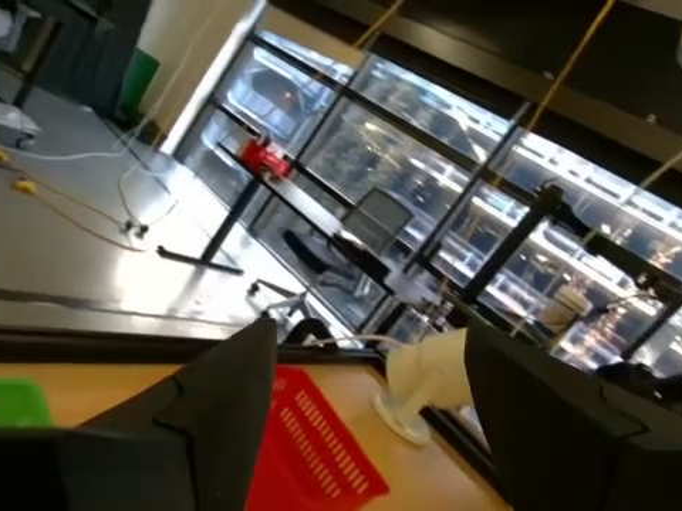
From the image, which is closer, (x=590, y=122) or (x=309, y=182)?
(x=590, y=122)

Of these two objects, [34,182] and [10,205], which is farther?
[34,182]

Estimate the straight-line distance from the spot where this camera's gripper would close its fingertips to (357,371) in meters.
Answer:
0.659

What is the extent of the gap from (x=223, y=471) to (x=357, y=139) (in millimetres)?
4252

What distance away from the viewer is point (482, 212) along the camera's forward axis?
3.563 metres

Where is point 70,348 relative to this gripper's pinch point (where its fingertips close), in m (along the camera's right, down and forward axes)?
(-0.221, 0.053, 0.245)

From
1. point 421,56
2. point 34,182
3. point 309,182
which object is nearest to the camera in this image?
point 34,182

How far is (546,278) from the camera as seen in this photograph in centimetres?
317.9

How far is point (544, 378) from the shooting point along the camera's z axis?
0.075 metres

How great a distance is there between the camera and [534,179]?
11.216 feet

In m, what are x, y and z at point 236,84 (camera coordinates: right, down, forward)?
(-1.136, -1.855, 4.955)

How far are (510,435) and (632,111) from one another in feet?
11.870

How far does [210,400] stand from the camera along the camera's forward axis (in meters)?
0.066

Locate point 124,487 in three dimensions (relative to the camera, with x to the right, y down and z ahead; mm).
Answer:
(-21, 23, 44)

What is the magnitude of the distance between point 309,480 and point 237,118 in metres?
4.837

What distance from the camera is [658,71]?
3000 mm

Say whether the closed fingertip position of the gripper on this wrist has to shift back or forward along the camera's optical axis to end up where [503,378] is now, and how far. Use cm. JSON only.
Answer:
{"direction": "back", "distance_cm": 2.3}

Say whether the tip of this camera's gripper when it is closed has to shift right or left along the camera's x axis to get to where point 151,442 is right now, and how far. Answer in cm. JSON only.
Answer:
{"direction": "left", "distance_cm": 2.7}

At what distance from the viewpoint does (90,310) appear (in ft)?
6.220

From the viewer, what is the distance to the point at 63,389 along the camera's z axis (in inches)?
12.98

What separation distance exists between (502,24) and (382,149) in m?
1.306

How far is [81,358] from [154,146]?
5.032 m

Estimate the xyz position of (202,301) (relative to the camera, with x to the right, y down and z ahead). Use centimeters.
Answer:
(-80.4, 26.7, 263.4)

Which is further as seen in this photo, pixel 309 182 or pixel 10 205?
pixel 309 182

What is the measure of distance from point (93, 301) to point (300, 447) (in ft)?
6.054

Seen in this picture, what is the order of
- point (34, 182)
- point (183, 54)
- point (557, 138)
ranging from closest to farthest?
1. point (34, 182)
2. point (557, 138)
3. point (183, 54)

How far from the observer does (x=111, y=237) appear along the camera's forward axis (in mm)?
2585
